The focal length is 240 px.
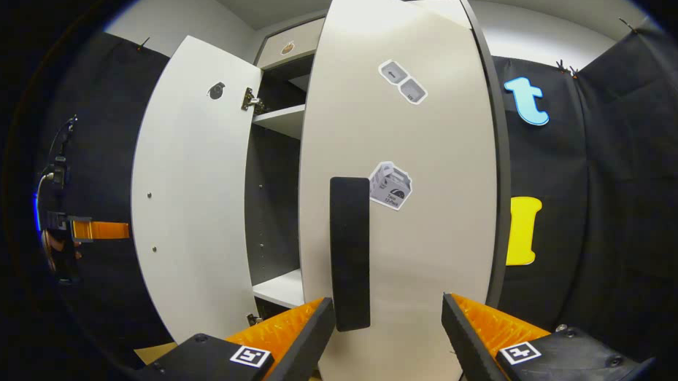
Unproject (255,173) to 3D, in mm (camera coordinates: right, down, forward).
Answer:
(-203, -46, 535)

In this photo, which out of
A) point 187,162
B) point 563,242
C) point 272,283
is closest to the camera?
point 187,162

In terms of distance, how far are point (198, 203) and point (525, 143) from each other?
1.136 m

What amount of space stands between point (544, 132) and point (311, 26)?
1020mm

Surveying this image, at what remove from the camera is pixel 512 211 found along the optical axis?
755mm

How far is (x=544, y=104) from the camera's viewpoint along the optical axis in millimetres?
682

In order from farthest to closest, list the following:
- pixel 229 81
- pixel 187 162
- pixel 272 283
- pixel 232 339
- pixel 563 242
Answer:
pixel 563 242, pixel 272 283, pixel 229 81, pixel 187 162, pixel 232 339

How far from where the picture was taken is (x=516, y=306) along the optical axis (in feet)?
2.290

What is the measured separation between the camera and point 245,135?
49.4 cm

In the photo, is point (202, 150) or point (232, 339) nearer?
point (232, 339)

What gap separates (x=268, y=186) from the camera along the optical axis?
22.68 inches

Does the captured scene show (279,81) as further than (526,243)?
No

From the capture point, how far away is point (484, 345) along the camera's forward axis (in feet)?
0.206

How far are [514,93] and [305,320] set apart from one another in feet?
3.943

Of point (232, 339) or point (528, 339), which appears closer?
point (528, 339)

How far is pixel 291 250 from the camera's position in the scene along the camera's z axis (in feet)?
2.115

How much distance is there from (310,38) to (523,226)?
1.073m

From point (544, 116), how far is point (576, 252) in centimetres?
74.0

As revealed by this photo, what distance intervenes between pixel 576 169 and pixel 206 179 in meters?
1.297

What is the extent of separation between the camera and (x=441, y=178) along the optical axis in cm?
26.2

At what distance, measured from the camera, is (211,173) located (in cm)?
41.4

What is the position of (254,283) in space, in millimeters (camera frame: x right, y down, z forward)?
(-215, 248, 494)

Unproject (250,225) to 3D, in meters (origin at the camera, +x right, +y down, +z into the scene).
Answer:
(-0.209, 0.090, 0.511)
